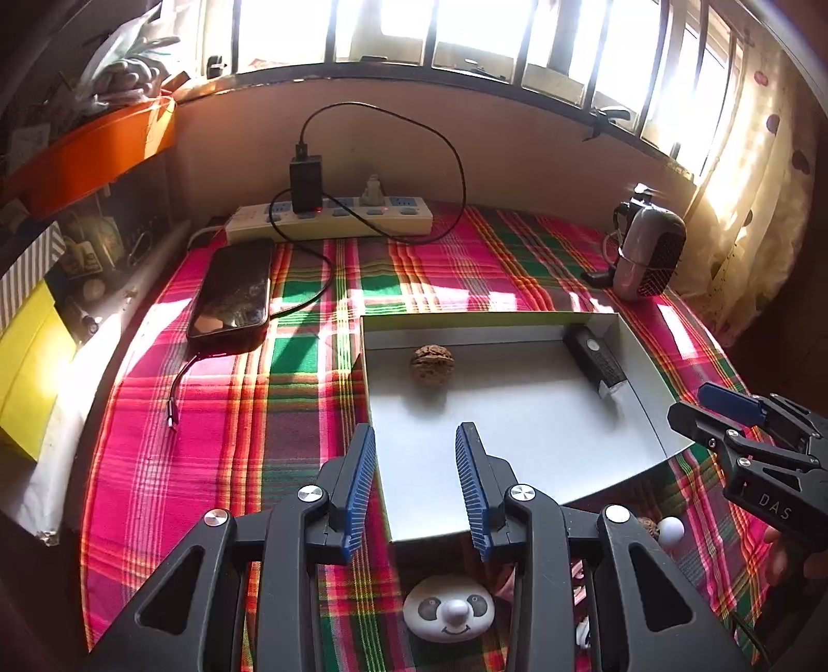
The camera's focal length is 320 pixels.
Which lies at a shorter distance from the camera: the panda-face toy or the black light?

panda-face toy

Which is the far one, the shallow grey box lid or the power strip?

power strip

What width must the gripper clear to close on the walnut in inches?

1.2

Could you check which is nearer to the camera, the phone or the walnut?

walnut

